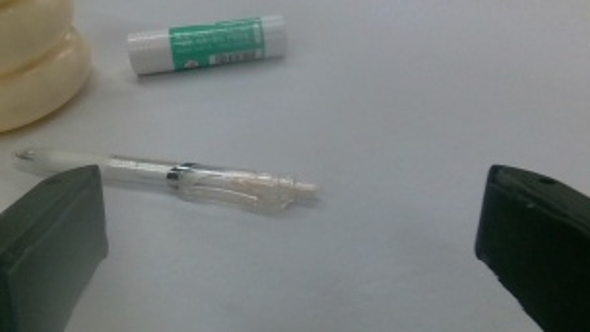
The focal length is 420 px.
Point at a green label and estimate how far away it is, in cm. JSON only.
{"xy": [222, 43], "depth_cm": 25.4}
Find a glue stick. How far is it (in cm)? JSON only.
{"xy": [187, 47], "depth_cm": 25.2}
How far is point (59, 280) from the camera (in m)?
0.074
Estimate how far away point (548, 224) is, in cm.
7.4
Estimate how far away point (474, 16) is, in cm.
29.4
